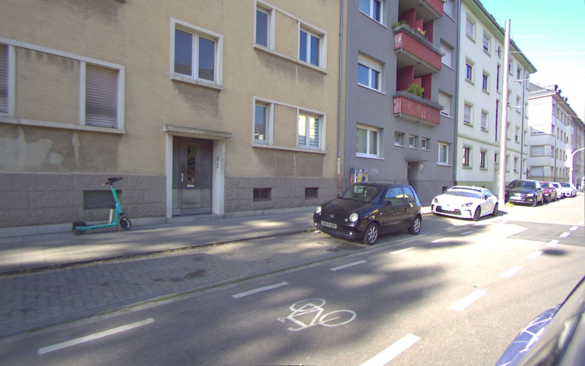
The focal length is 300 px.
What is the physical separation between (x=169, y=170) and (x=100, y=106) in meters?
2.16

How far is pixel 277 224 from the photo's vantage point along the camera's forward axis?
8802 mm

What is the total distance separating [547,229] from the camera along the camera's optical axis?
9917 mm

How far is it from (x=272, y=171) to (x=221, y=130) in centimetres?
249

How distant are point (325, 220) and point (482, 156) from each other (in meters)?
22.6

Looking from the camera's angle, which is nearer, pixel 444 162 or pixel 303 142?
pixel 303 142

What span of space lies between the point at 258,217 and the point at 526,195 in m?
18.4

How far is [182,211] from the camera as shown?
8.91m

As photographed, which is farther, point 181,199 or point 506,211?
point 506,211

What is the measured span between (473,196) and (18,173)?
48.2 ft

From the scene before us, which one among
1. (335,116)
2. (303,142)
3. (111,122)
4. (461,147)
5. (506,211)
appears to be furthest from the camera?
(461,147)

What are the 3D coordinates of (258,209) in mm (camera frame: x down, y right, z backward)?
(962, -1003, -10169)

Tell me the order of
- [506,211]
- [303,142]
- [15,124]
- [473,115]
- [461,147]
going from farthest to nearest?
1. [473,115]
2. [461,147]
3. [506,211]
4. [303,142]
5. [15,124]

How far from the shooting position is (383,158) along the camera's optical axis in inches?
590

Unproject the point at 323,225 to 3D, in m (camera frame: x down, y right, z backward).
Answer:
(1.14, 0.89, -7.75)

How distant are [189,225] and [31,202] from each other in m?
3.29

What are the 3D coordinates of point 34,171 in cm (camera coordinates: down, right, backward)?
(-17, -540, -643)

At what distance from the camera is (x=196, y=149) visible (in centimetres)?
914

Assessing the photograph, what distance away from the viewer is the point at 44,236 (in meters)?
6.16

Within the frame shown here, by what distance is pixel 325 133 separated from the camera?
12.3 m

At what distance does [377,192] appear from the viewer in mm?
9113

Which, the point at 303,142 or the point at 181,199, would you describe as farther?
the point at 303,142

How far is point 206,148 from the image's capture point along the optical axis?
9.35 meters
